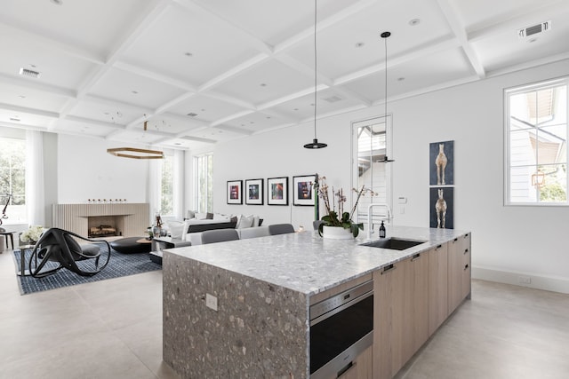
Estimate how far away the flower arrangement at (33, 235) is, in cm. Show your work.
Edge pixels: (21, 242), (43, 227)
True span ≈ 44.4 cm
Span in pixels = √((43 − 21)² + (242 − 227)²) = 27 px
Focal length ≈ 300 px
Distance from the camera = focal length × true span ÷ span in pixels = 300 × 44.4 ÷ 27 = 493.3 cm
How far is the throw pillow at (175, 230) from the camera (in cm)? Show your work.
Edge pixels: (176, 221), (176, 238)
True span ≈ 31.2 cm
Span in pixels = 238 − 221 = 17 px
Distance from the camera = focal length × true span ÷ span in pixels = 300 × 31.2 ÷ 17 = 550.6 cm
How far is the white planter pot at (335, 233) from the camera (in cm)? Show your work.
Edge pixels: (321, 234), (354, 236)
True span ≈ 30.6 cm
Span in pixels = √((354 − 321)² + (236 − 234)²) = 33 px
Distance from the camera = focal length × true span ÷ span in pixels = 300 × 30.6 ÷ 33 = 278.2 cm
